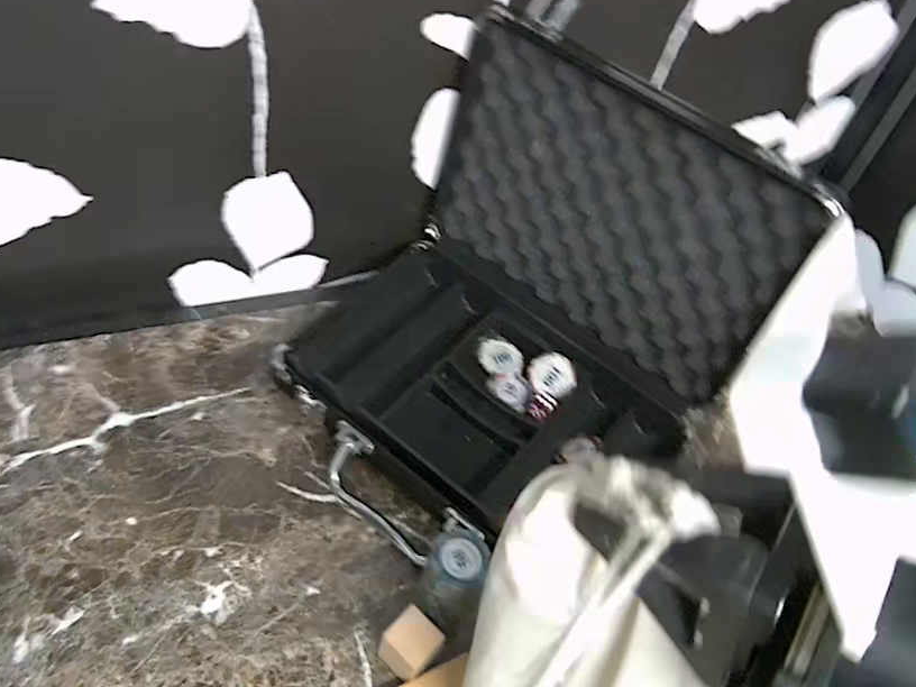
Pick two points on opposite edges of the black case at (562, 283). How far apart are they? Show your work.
Physical size ~ 32.6 cm
Opposite edges: (429, 508), (673, 99)
Size in pixels = sqrt((673 - 429)**2 + (508 - 99)**2) = 476 px
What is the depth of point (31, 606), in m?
0.484
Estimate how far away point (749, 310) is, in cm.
57.5
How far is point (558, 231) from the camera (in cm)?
64.5
